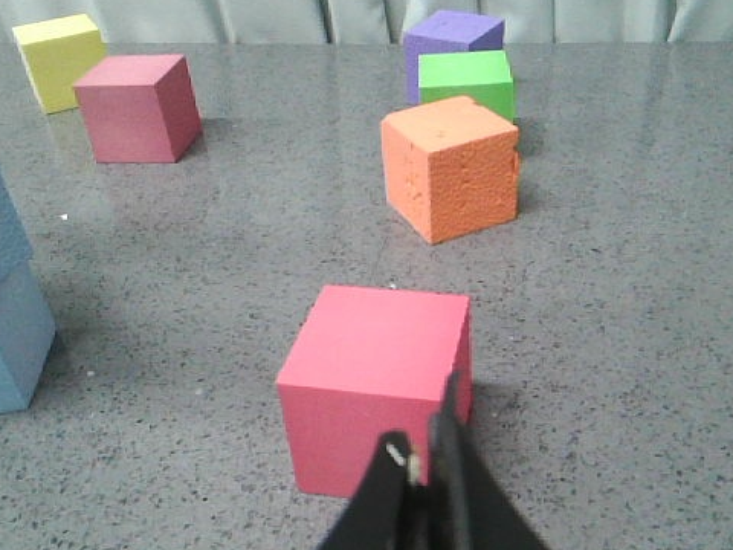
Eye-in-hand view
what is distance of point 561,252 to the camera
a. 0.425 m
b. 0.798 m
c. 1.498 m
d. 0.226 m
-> a. 0.425 m
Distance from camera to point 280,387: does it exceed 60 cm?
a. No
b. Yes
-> a. No
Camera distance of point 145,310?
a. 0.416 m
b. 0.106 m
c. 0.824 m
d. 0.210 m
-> a. 0.416 m
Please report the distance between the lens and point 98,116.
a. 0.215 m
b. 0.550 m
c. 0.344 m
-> b. 0.550 m
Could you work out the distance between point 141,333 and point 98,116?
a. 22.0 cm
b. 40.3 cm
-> a. 22.0 cm
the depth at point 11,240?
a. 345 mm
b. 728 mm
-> a. 345 mm
